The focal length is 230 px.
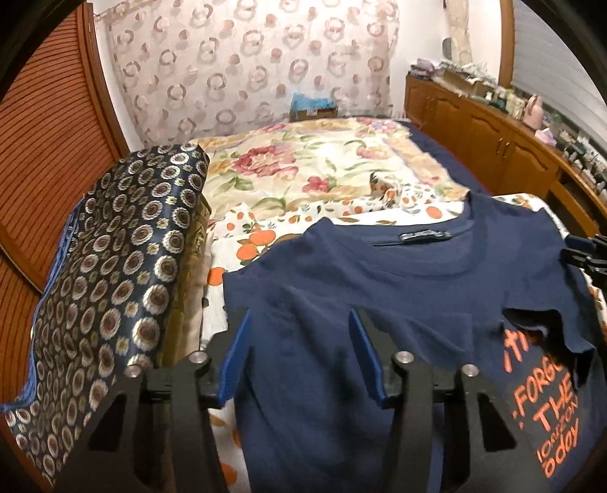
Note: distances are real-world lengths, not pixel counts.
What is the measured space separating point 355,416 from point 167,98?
204.9 cm

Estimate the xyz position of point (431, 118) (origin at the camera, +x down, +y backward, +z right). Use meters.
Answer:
(-1.071, -1.443, 1.041)

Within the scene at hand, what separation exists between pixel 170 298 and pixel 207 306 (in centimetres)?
7.2

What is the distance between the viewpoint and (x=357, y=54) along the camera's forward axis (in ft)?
4.274

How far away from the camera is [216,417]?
0.406 ft

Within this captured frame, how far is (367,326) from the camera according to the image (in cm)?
9.5

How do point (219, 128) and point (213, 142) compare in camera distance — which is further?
point (219, 128)

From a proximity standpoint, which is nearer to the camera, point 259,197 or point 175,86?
point 259,197

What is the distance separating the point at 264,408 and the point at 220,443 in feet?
0.173

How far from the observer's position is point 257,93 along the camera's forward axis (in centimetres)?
147.5

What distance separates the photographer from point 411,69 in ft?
4.607

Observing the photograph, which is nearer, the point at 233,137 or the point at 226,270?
the point at 226,270

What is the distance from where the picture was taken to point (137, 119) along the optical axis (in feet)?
4.335

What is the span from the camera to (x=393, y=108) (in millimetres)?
1716

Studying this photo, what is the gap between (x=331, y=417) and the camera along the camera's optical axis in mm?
114

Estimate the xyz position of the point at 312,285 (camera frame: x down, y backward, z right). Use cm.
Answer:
(2.6, -17.6, 0.8)

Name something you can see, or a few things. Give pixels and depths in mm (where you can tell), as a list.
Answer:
- slatted wooden panel [49, 125]
- floral blanket [304, 167]: 824 mm
- small box [313, 108]: 1500 mm
- navy T-shirt [398, 273]: 183 mm

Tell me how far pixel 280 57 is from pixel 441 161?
1.388 metres
